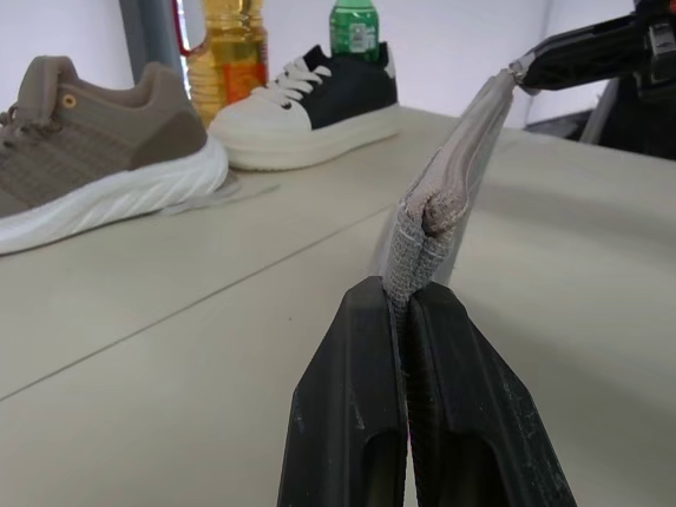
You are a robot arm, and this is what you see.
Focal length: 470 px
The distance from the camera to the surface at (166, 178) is 36.5 centimeters.
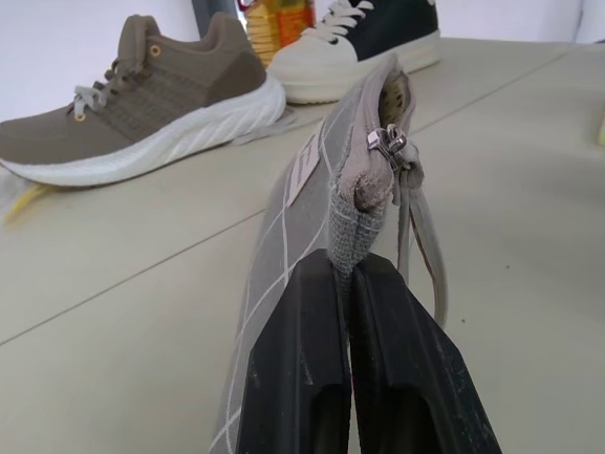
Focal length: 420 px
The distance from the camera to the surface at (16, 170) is 33.8 centimeters.
